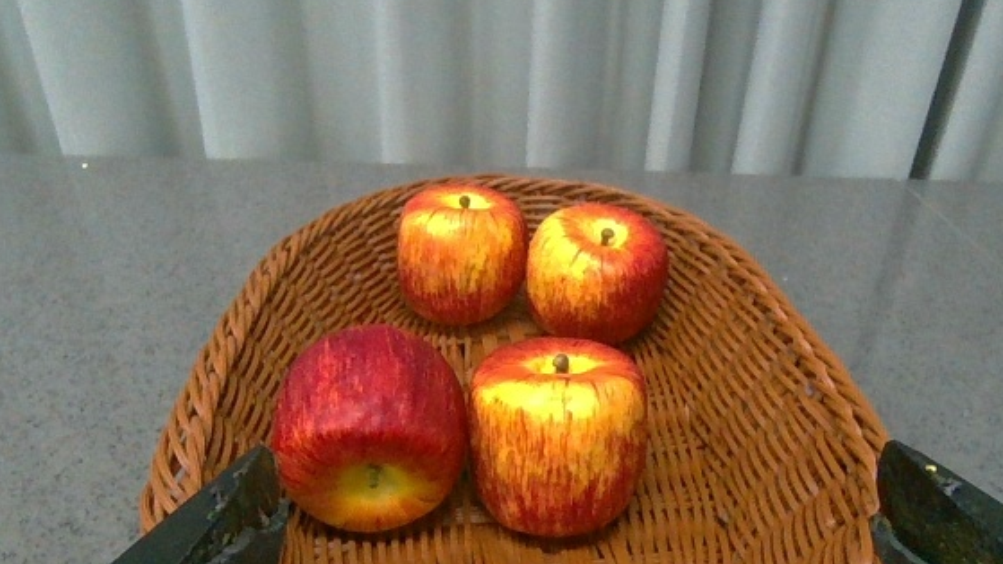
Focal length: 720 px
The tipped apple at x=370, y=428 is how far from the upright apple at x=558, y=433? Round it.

Roughly 0.06 m.

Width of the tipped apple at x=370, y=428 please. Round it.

It's about 0.07 m across.

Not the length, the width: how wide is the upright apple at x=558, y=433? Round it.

My estimate is 0.06 m.

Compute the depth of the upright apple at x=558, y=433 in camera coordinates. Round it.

Somewhere near 0.24 m.

